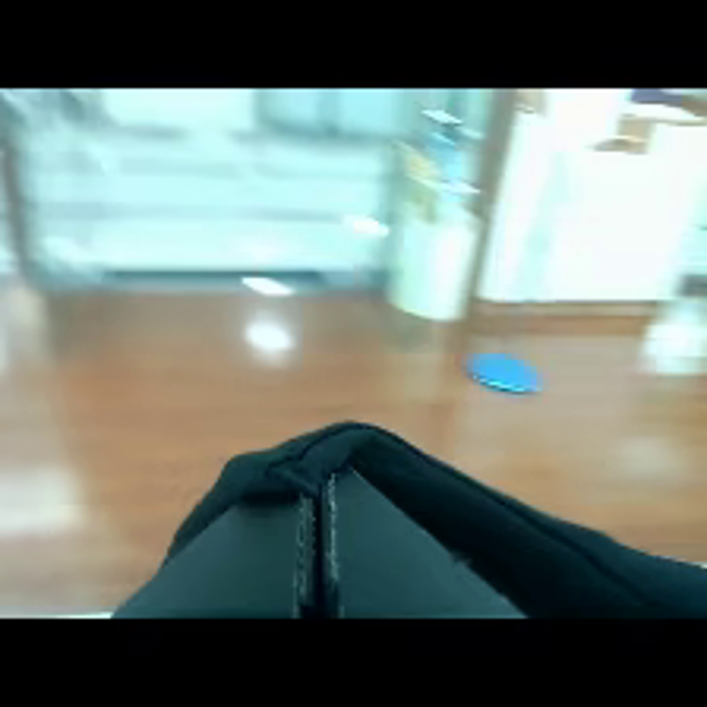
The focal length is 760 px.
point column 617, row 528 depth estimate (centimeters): 107
